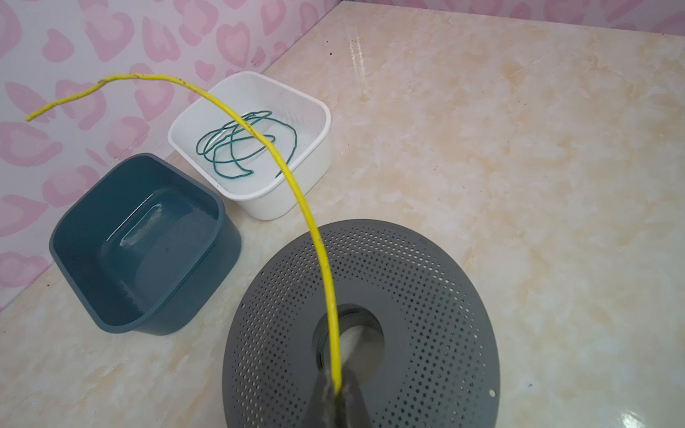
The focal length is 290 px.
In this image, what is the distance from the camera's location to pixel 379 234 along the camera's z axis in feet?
0.83

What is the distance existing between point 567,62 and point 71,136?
2.324 ft

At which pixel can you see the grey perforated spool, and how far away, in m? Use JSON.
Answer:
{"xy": [425, 276], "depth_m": 0.224}

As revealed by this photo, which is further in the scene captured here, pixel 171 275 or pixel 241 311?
pixel 171 275

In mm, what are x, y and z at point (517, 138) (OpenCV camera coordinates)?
(207, -83, 356)

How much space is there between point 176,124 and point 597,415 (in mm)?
552

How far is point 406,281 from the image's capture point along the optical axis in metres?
0.23

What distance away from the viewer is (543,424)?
8.50 inches

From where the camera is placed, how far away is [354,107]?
18.03 inches

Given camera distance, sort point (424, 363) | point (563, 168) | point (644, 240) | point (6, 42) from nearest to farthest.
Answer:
1. point (424, 363)
2. point (644, 240)
3. point (563, 168)
4. point (6, 42)

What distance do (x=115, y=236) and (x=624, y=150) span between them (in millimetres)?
646

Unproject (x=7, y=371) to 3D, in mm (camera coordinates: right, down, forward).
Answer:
(-422, 186, 351)

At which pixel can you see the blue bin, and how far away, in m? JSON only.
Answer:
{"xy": [199, 284], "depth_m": 0.307}

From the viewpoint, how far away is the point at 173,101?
0.51 meters

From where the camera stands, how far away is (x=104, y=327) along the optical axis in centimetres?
27.0

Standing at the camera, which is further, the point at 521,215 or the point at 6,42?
the point at 6,42

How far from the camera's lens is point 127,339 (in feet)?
1.10

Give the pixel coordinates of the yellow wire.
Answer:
(313,230)

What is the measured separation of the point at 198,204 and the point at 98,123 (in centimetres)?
21.2

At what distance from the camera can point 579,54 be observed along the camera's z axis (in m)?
0.40
